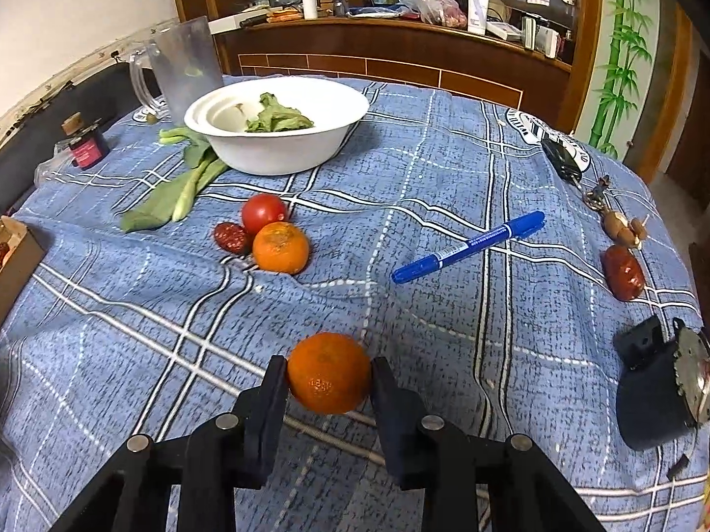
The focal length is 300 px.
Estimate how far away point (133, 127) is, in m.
0.38
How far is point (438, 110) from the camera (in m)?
0.29
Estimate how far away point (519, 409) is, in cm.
11.3
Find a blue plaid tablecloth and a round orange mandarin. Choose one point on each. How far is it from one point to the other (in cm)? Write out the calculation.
Blue plaid tablecloth: at (429, 169), depth ≈ 22.3 cm
Round orange mandarin: at (329, 372), depth ≈ 10.3 cm
Difference across the image ≈ 15.1 cm
Depth difference = 22.3 - 10.3 = 12.0 cm
Distance = √(difference across the image² + depth difference²) = √(15.1² + 12.0²) = 19.3 cm
